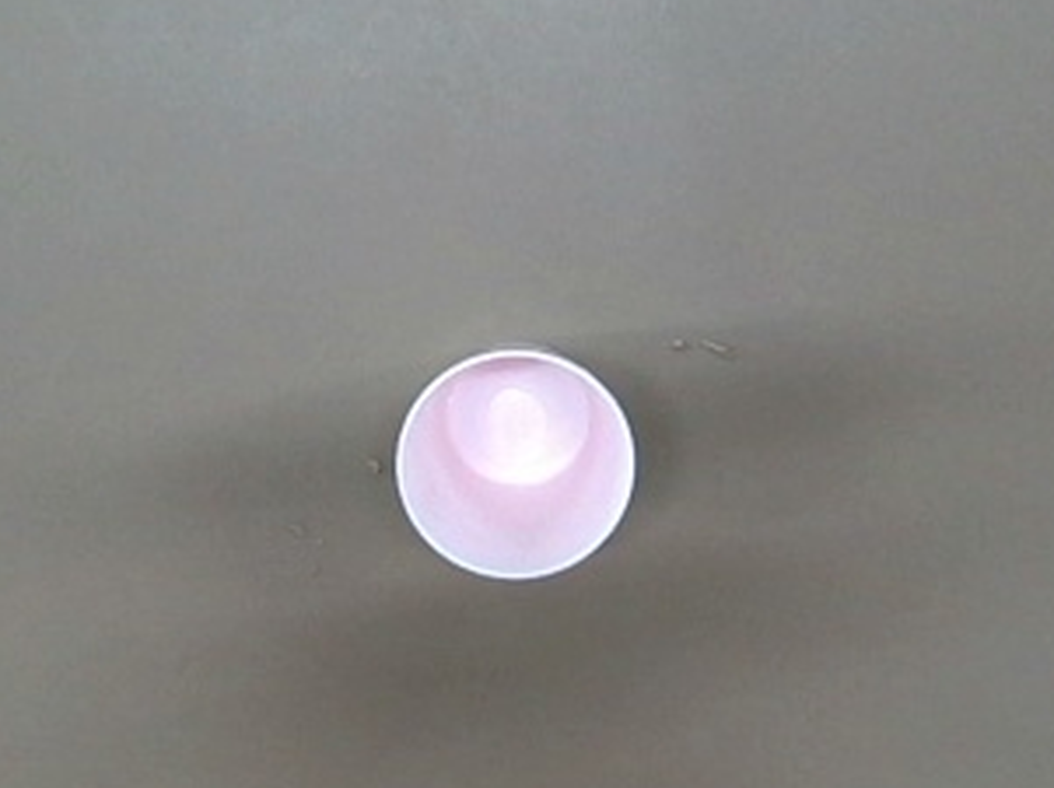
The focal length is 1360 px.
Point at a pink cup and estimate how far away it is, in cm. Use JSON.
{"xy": [516, 457], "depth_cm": 52.0}
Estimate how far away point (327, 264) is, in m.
0.51
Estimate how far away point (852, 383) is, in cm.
51.5
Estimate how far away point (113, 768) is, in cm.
54.9
